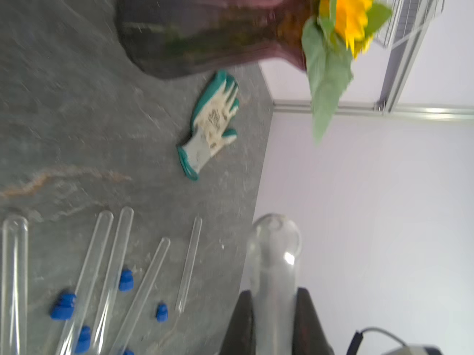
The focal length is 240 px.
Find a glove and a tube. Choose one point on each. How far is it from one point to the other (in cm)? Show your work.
Glove: at (219, 105), depth ≈ 45.9 cm
Tube: at (122, 233), depth ≈ 29.6 cm
Gap across the image ≈ 20.3 cm
Depth gap = 45.9 − 29.6 = 16.3 cm
Straight-line distance = √(gap across the image² + depth gap²) = √(20.3² + 16.3²) = 26.0 cm
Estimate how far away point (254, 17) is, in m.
0.233
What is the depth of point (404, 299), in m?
0.665
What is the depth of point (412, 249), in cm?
69.2
